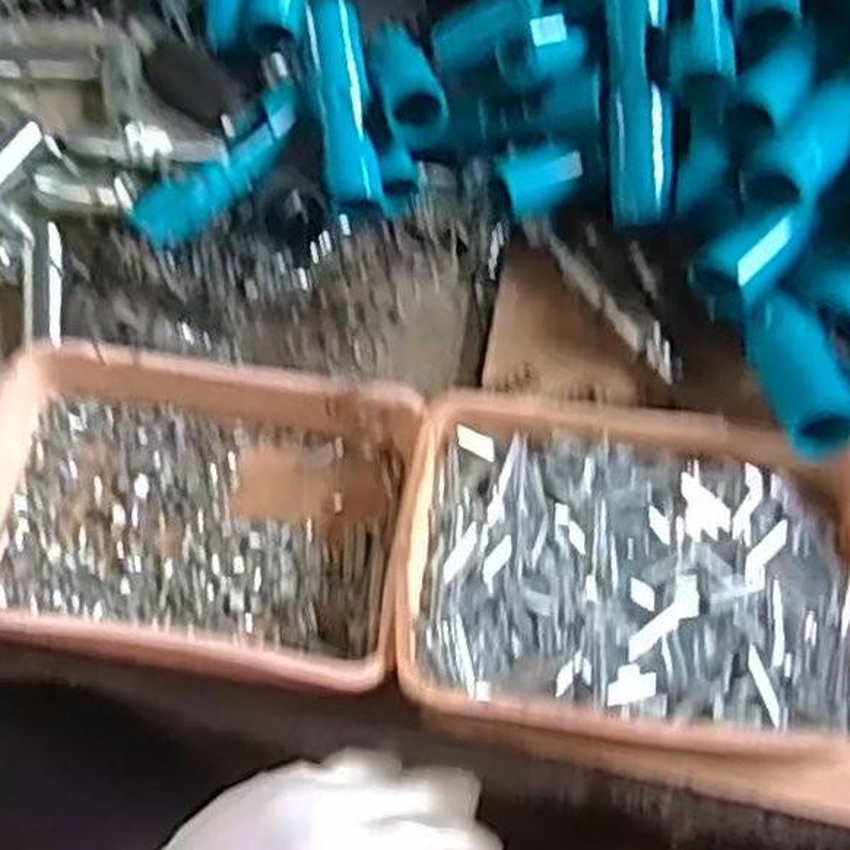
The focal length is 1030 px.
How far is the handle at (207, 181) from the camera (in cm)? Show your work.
Edges: (138, 232), (298, 96)
Physical size ~ 11.2 cm
Size in the image = sqrt((298 - 138)**2 + (232 - 96)**2) = 210 px
Distance from the camera = focal length * physical size / size in the image = 1030 * 11.2 / 210 = 54.9 cm
